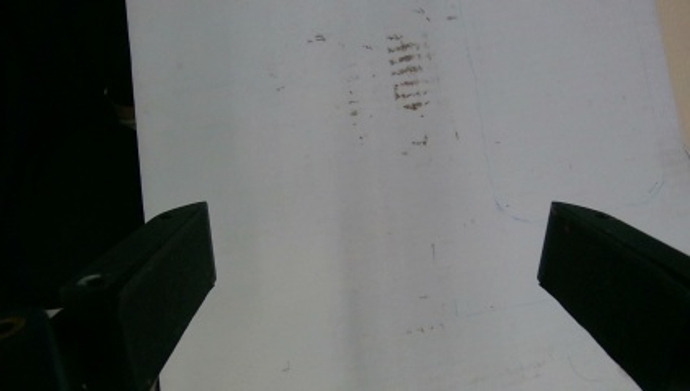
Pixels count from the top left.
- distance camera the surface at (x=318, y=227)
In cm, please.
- Approximately 30.4 cm
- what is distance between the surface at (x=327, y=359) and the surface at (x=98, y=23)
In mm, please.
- Approximately 478 mm
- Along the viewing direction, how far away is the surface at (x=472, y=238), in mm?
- Approximately 315 mm
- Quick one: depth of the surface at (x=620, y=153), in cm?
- Approximately 33.6 cm
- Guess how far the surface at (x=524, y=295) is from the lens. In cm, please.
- Approximately 31.6 cm
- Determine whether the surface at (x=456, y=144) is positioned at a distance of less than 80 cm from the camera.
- Yes
